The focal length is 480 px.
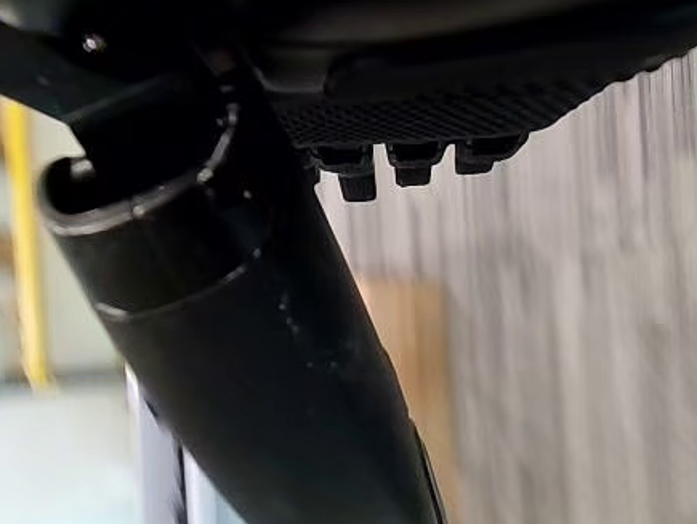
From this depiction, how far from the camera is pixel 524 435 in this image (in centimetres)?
71.6

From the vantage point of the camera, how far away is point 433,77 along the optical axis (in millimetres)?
65

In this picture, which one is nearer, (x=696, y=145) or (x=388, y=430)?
(x=388, y=430)

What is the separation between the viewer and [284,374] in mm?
63

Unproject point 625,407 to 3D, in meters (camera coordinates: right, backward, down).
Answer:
(0.353, -0.598, 0.185)

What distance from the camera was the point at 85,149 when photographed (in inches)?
2.36

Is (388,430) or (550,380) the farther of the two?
(550,380)

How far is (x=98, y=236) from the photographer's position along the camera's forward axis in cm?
5.4

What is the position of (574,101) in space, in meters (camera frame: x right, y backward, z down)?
(0.033, -0.074, -0.023)

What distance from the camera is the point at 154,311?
58 millimetres

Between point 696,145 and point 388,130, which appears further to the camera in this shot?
point 696,145

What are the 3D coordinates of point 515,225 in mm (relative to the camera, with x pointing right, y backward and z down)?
(252, -744, -56)

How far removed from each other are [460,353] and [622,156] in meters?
0.386

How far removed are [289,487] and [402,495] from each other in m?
0.021

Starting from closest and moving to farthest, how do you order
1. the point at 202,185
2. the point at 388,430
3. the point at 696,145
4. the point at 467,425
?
the point at 202,185
the point at 388,430
the point at 696,145
the point at 467,425

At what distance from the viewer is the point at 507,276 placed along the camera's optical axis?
755mm

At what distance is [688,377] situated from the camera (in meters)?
0.543

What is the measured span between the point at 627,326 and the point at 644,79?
0.298 m

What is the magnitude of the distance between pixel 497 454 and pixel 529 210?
0.389m

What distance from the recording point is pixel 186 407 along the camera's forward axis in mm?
65

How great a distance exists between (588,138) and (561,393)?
348 mm

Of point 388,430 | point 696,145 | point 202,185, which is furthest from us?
point 696,145

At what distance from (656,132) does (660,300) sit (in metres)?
0.200
